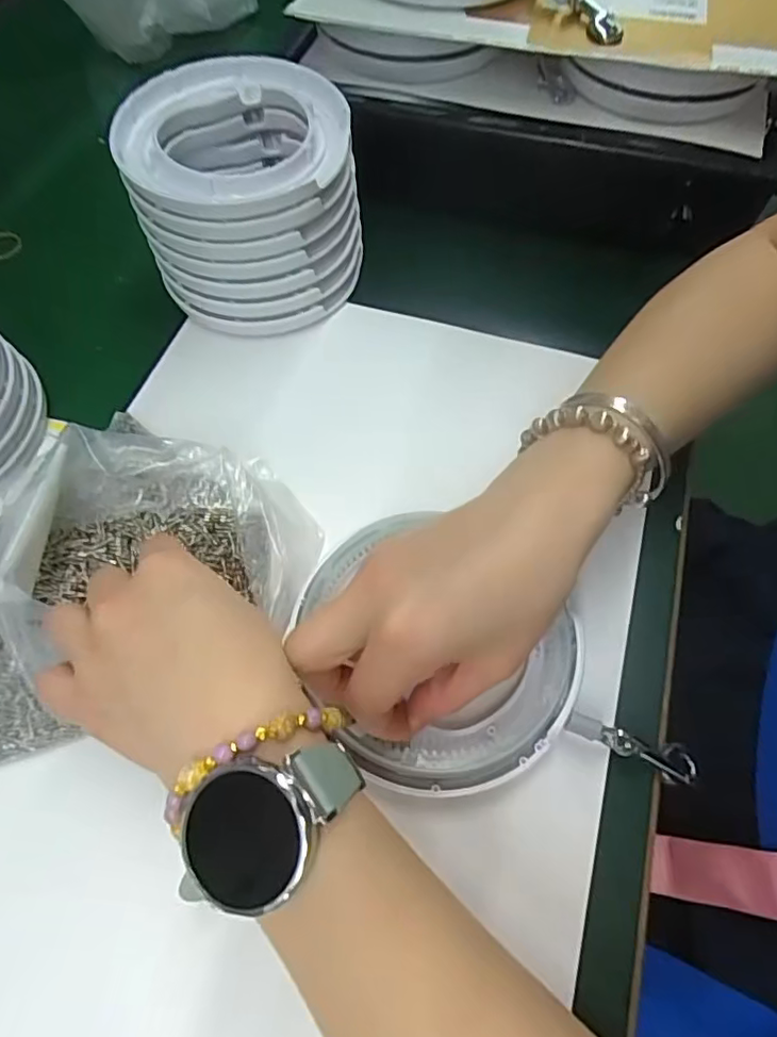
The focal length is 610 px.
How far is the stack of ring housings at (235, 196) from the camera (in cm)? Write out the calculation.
Edges: (238, 55), (238, 336)
Physical size: about 17.5 cm
Size in the image = 336 - 55 = 281 px
Distance = focal length * physical size / size in the image = 610 * 17.5 / 281 = 38.0 cm
